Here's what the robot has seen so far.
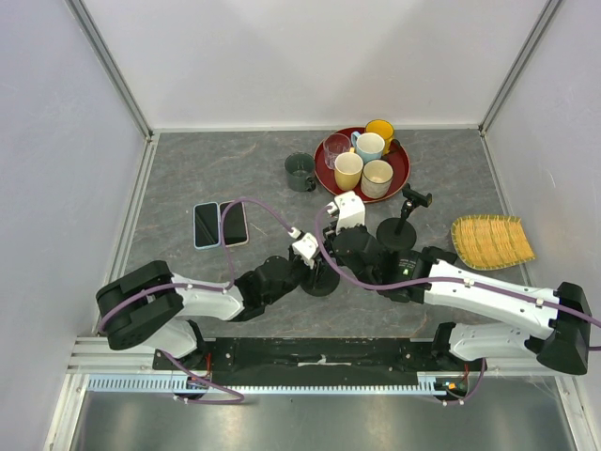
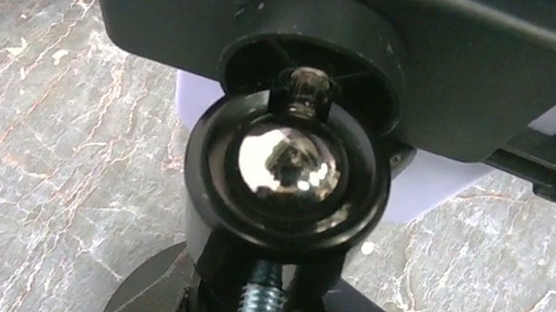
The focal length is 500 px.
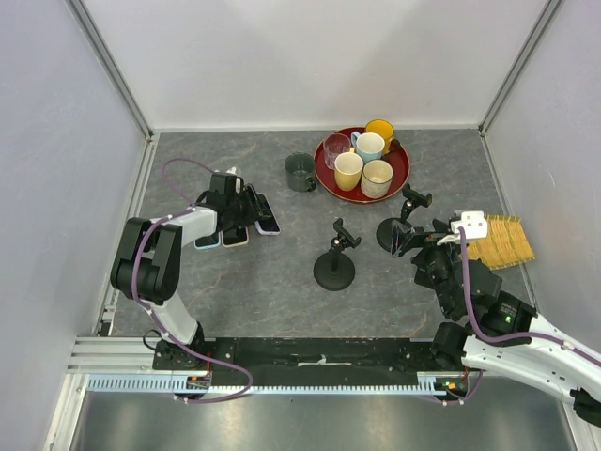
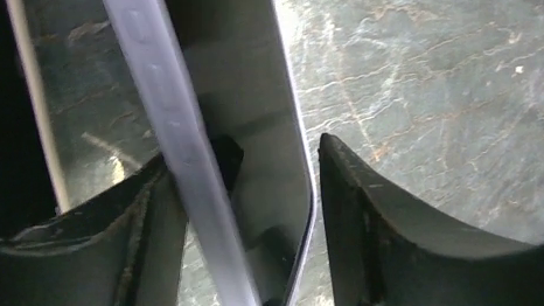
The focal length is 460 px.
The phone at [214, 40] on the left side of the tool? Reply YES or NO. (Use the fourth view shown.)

YES

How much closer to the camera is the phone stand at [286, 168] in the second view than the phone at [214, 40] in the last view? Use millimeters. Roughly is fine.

43 mm

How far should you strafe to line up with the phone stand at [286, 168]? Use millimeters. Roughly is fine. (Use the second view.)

5 mm to the right

